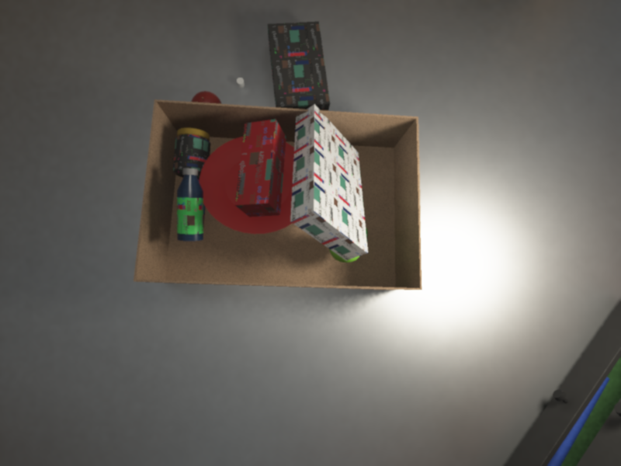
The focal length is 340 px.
The box at (261,169) appears at a camera distance of 693 millimetres.
From the look of it, the bottle at (189,207) is 700 millimetres from the camera.
The z-distance from the camera to pixel (340,325) is 860 millimetres.
The camera is separated from the jar at (191,150) by 758 millimetres.
The range offset of pixel (400,148) beyond pixel (336,248) is 189 millimetres.
Pixel (264,99) has a depth from the camera of 946 millimetres.
The depth of pixel (560,434) is 765 millimetres.
Pixel (414,136) sits 788 millimetres from the camera.
